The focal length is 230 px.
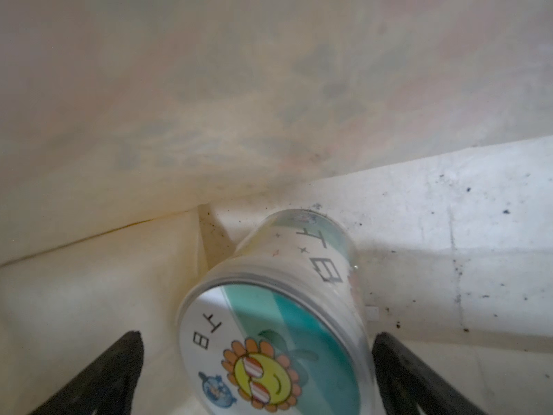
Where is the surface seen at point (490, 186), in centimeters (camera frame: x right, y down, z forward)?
(11.4, -1.0, 13.7)

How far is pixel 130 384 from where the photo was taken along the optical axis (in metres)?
0.081

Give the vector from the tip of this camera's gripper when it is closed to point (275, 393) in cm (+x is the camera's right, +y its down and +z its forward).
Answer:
(0.8, 2.1, 0.2)

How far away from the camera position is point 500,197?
0.450 feet

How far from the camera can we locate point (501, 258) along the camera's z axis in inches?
5.62

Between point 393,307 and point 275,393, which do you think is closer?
point 275,393

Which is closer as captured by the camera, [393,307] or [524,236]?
[524,236]

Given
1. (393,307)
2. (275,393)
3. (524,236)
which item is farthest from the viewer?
(393,307)

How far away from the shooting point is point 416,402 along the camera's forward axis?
0.074 m

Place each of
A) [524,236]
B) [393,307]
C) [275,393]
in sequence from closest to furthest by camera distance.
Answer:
[275,393]
[524,236]
[393,307]

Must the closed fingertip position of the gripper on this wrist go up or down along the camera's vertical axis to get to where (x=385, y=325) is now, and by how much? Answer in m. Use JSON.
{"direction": "down", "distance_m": 0.023}

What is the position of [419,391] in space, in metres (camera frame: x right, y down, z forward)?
(0.041, 0.050, 0.072)

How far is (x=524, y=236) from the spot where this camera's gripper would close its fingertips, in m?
0.151

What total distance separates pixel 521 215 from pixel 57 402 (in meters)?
0.207

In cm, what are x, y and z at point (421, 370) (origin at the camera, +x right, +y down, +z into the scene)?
(4.3, 4.6, 7.5)

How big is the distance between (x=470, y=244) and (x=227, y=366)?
0.148m

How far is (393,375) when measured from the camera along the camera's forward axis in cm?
8.5

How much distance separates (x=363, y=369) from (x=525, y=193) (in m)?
0.124

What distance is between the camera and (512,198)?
0.445ft

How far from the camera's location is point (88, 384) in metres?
0.062

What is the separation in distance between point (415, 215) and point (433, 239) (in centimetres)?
1.7

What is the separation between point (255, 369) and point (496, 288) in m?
0.144

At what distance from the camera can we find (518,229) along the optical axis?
0.138m

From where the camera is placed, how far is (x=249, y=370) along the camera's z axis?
3.83 inches

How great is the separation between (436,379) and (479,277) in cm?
10.4
